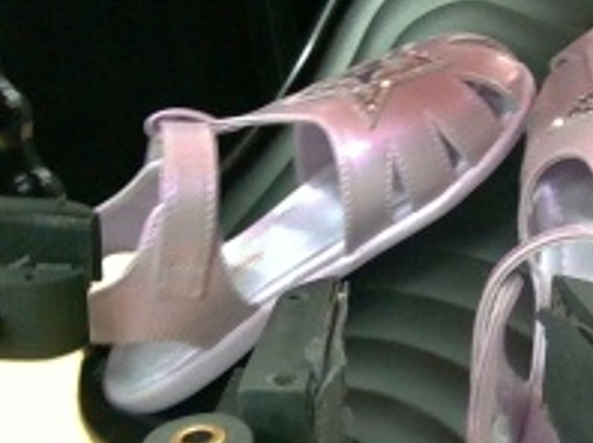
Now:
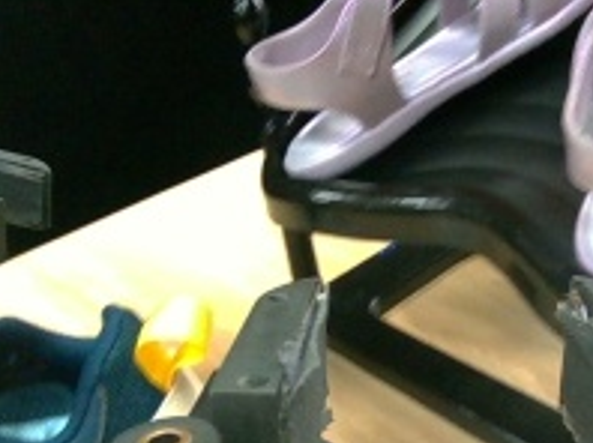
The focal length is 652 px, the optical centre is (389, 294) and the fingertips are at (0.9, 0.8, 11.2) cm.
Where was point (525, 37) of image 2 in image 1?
[404, 222]
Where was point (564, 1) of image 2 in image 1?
[450, 177]
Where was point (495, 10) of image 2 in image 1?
[362, 193]
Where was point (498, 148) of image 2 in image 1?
[378, 361]
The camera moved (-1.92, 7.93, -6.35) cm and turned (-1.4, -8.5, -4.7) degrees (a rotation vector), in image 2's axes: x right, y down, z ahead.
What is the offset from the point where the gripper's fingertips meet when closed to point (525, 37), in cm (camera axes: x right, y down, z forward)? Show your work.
Match in image 1: (404, 222)
Lens distortion: small
With the camera's turn undone = (404, 222) rotated by (1.4, 8.5, 4.7) degrees = (509, 210)
Disparity in y = 210 − 37 = 173 px
Pixels from centre = 210 − 294 = -84 px
Depth = (focal length × move down − pixels from centre × move ahead) ÷ disparity = (652 × 7.93 − (-84) × (-6.35)) ÷ 173 = (5170.36 − 533.4) ÷ 173 = 4636.96 ÷ 173 = 26.8 cm
Right of the camera = (x − centre x) × depth ÷ focal length = (525 − 389) × 26.8 ÷ 652 = 5.6 cm
Down from the camera = (y − centre y) × depth ÷ focal length = (37 − 294) × 26.8 ÷ 652 = -10.6 cm
From the fingertips = (right, down, depth) − fingertips = (5.6, -10.6, 26.8) − (0.9, 0.8, 11.2) = (4.7, -11.4, 15.6) cm
Would closing now pinch that exact spot? no
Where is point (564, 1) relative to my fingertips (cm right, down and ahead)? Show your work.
Match in image 1: (450, 177)
Lens distortion: small
With the camera's turn undone = (450, 177) rotated by (1.4, 8.5, 4.7) degrees = (561, 167)
Disparity in y = 167 − 1 = 166 px
Pixels from centre = 167 − 294 = -127 px
Depth = (focal length × move down − pixels from centre × move ahead) ÷ disparity = (652 × 7.93 − (-127) × (-6.35)) ÷ 166 = (5170.36 − 806.45) ÷ 166 = 4363.91 ÷ 166 = 26.3 cm
Right of the camera = (x − centre x) × depth ÷ focal length = (564 − 389) × 26.3 ÷ 652 = 7.1 cm
Down from the camera = (y − centre y) × depth ÷ focal length = (1 − 294) × 26.3 ÷ 652 = -11.8 cm
From the fingertips = (right, down, depth) − fingertips = (7.1, -11.8, 26.3) − (0.9, 0.8, 11.2) = (6.2, -12.6, 15.1) cm
Would closing now pinch that exact spot? no
